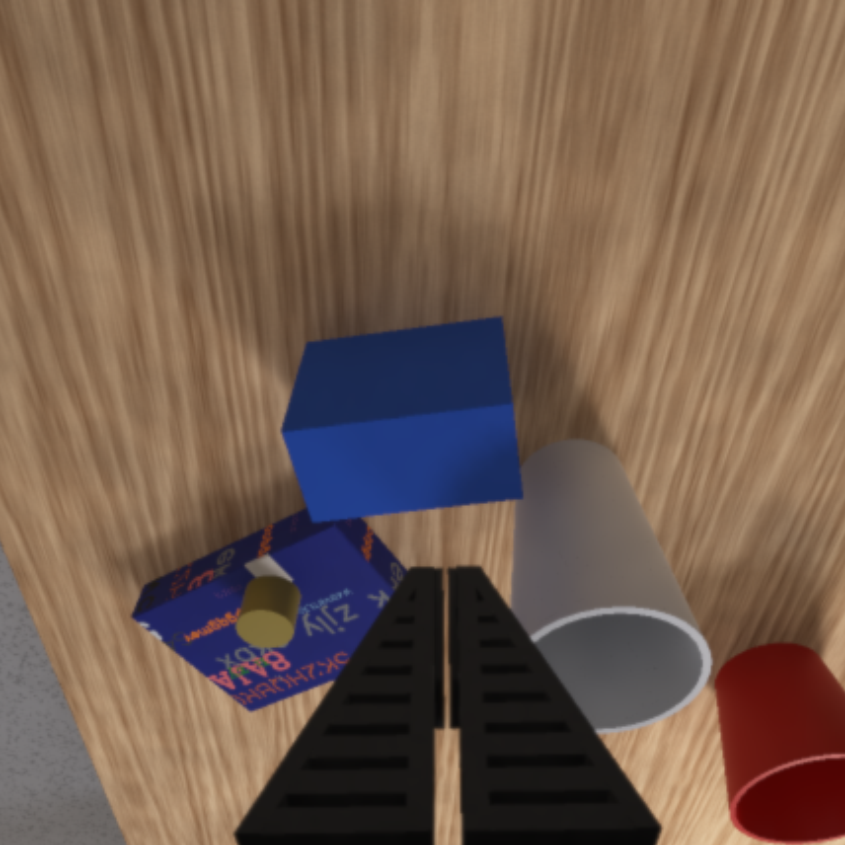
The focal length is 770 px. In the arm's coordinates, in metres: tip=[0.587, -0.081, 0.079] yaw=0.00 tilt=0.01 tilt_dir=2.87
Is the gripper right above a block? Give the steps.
Block: pixel (403, 421)
Going straight down, the gripper lands at: (445, 245)
Gap right in the image ≈ -0.015 m
Gap up in the image ≈ -0.036 m
Image right, in the arm's axes = (cos(yaw), sin(yaw)) = (cos(0.00), sin(0.00)) = (1.000, 0.000)
Image up, in the arm's axes = (-sin(yaw), cos(yaw)) = (0.000, 1.000)
Move = gap right × image right + gap up × image up = -0.015 × (1.000, 0.000) + (-0.036) × (0.000, 1.000) = (-0.015, -0.036) m
Target = tip + move = (0.587, -0.081) + (-0.015, -0.036) = (0.572, -0.117) m
Distance to move = √((-0.015)² + (-0.036)²) = 0.039 m
Lined up (within 0.02 m)? 0.039 ≥ 0.02, so no
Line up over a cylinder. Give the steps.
Cylinder: pixel (269, 611)
Going straight down, the gripper lands at: (445, 245)
Gap right in the image ≈ -0.080 m
Gap up in the image ≈ -0.151 m
Image right, in the arm's axes = (cos(yaw), sin(yaw)) = (cos(0.00), sin(0.00)) = (1.000, 0.000)
Image up, in the arm's axes = (-sin(yaw), cos(yaw)) = (0.000, 1.000)
Move = gap right × image right + gap up × image up = -0.080 × (1.000, 0.000) + (-0.151) × (0.000, 1.000) = (-0.080, -0.151) m
Target = tip + move = (0.587, -0.081) + (-0.080, -0.151) = (0.507, -0.232) m
Distance to move = √((-0.080)² + (-0.151)²) = 0.171 m
Lined up before moving (within 0.02 m)? 0.171 ≥ 0.02, so no
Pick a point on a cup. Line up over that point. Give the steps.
Cup: pixel (595, 571)
Going straight down, the gripper lands at: (445, 245)
Gap right in the image ≈ 0.051 m
Gap up in the image ≈ -0.080 m
Image right, in the arm's axes = (cos(yaw), sin(yaw)) = (cos(0.00), sin(0.00)) = (1.000, 0.000)
Image up, in the arm's axes = (-sin(yaw), cos(yaw)) = (0.000, 1.000)
Move = gap right × image right + gap up × image up = 0.051 × (1.000, 0.000) + (-0.080) × (0.000, 1.000) = (0.051, -0.080) m
Target = tip + move = (0.587, -0.081) + (0.051, -0.080) = (0.638, -0.161) m
Distance to move = √(0.051² + (-0.080)²) = 0.095 m
Lined up before moving (within 0.02 m)? 0.095 ≥ 0.02, so no
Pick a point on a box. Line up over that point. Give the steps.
Box: pixel (328, 609)
Going straight down, the gripper lands at: (445, 245)
Gap right in the image ≈ -0.058 m
Gap up in the image ≈ -0.174 m
Image right, in the arm's axes = (cos(yaw), sin(yaw)) = (cos(0.00), sin(0.00)) = (1.000, 0.000)
Image up, in the arm's axes = (-sin(yaw), cos(yaw)) = (0.000, 1.000)
Move = gap right × image right + gap up × image up = -0.058 × (1.000, 0.000) + (-0.174) × (0.000, 1.000) = (-0.058, -0.174) m
Target = tip + move = (0.587, -0.081) + (-0.058, -0.174) = (0.529, -0.255) m
Distance to move = √((-0.058)² + (-0.174)²) = 0.183 m
Lined up before moving (within 0.02 m)? 0.183 ≥ 0.02, so no
